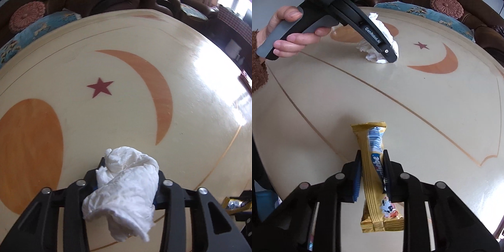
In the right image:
<question>What is the Euclidean distance between the table at (431, 116) and the spot at (352, 204)?
1. 7.7 cm
2. 14.6 cm
3. 4.1 cm</question>
<answer>2.</answer>
<question>Looking at this photo, what's the depth of the spot at (469, 95)?
1. 59.4 cm
2. 16.9 cm
3. 31.7 cm
4. 111.3 cm</question>
<answer>2.</answer>
<question>How far is the table at (431, 116) from where the picture was taken?
1. 27.5 cm
2. 15.0 cm
3. 8.2 cm
4. 50.3 cm</question>
<answer>2.</answer>
<question>Guess how far the gold snack wrapper at (375, 174) is from the lens.
1. 4.4 cm
2. 8.6 cm</question>
<answer>2.</answer>
